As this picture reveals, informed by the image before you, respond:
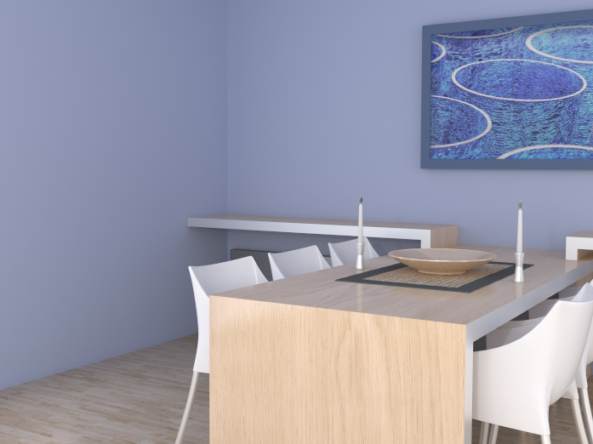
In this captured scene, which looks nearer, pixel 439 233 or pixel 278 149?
pixel 439 233

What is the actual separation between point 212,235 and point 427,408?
3.38 metres

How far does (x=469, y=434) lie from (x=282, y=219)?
115 inches

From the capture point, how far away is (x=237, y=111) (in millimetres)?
5611

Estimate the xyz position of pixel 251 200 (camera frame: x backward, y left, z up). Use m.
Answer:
(-5.59, 0.33, 0.16)

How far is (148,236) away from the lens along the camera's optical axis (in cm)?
500

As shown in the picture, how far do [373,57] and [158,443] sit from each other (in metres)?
2.88

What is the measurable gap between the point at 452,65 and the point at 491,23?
13.3 inches

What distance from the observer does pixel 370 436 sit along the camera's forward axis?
2.51 metres

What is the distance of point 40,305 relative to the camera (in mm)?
4296

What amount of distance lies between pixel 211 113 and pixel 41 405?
2.47m

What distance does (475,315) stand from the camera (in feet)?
8.08

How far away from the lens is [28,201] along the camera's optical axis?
4192 millimetres

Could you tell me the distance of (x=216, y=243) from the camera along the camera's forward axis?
5615mm

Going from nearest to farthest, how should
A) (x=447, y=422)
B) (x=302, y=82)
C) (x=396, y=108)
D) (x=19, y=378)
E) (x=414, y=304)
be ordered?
(x=447, y=422) → (x=414, y=304) → (x=19, y=378) → (x=396, y=108) → (x=302, y=82)

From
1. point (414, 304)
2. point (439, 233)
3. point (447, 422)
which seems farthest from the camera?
point (439, 233)

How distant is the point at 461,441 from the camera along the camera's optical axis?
234cm

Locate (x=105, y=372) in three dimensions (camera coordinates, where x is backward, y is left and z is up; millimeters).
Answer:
(-4426, 1104, -875)

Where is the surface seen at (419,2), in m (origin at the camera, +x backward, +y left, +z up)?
(-4.79, -0.79, 1.41)

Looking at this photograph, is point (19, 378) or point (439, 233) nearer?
point (19, 378)

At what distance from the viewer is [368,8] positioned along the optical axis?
4.99 metres

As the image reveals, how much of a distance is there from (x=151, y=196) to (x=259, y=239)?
93 cm

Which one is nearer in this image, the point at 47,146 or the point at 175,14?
the point at 47,146
